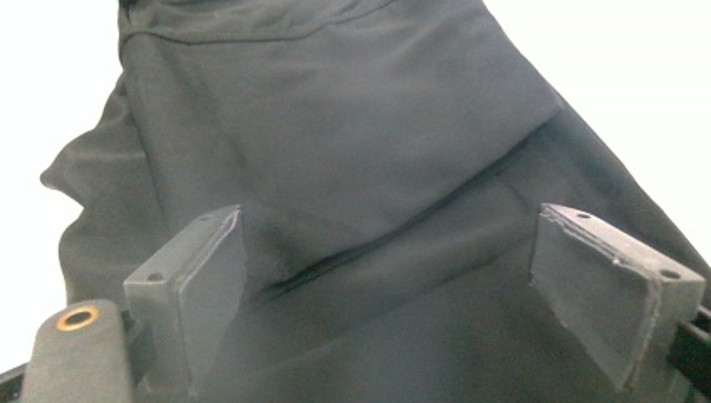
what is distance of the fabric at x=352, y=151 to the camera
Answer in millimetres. It's 141 mm away.
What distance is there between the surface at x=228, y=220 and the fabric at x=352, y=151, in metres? roughly 0.066 m
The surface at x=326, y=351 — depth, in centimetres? It's about 9.7 cm away.
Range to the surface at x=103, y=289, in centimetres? About 10.8 cm.
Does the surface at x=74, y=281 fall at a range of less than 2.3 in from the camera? Nope
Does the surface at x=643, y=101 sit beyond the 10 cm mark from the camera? Yep
